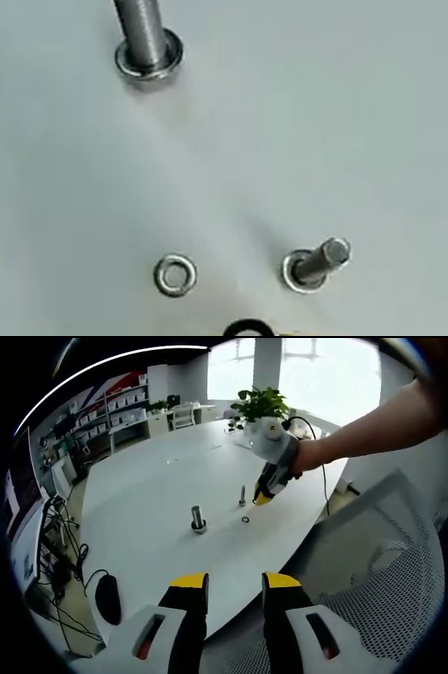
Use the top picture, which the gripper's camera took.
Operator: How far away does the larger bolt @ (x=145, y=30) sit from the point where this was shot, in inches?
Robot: 6.2
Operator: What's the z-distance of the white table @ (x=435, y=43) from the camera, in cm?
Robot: 20.9
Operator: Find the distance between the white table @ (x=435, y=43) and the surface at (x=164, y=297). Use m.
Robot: 0.230
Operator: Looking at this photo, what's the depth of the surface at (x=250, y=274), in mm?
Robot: 157
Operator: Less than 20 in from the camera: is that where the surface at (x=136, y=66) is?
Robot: Yep
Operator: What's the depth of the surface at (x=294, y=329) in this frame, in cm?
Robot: 14.7
